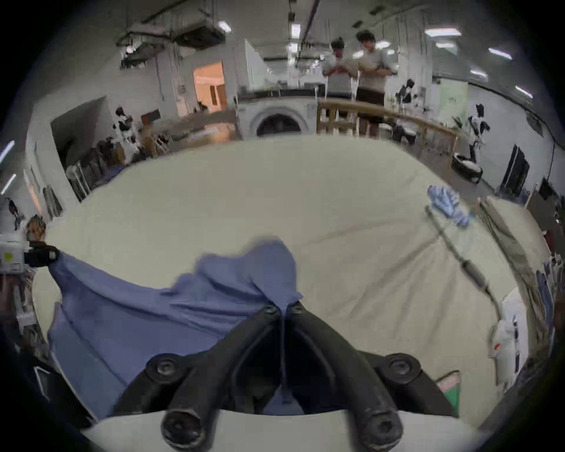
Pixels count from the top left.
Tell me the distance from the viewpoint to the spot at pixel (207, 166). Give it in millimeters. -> approx. 550 millimeters
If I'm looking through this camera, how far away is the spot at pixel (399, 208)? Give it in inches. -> approx. 12.4 inches
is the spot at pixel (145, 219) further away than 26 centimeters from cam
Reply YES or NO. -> YES
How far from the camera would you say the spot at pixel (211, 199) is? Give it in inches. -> approx. 14.9 inches
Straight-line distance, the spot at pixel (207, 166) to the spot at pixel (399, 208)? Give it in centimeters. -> approx. 61.2 centimeters
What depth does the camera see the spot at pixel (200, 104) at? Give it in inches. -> approx. 99.2 inches
